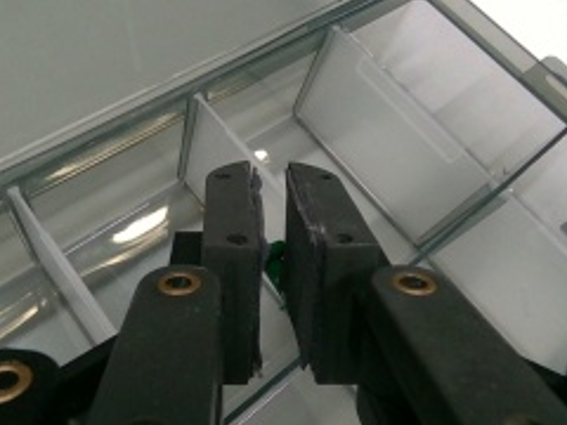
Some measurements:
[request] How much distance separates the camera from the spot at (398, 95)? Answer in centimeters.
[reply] Approx. 14 cm.
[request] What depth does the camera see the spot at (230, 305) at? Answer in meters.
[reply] Approx. 0.08 m.
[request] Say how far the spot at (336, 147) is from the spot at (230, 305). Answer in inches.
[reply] Approx. 4 in.
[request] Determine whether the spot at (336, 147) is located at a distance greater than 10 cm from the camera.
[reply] Yes.
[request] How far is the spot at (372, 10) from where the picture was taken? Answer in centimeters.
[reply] Approx. 16 cm.
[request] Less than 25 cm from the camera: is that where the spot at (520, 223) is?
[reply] Yes.
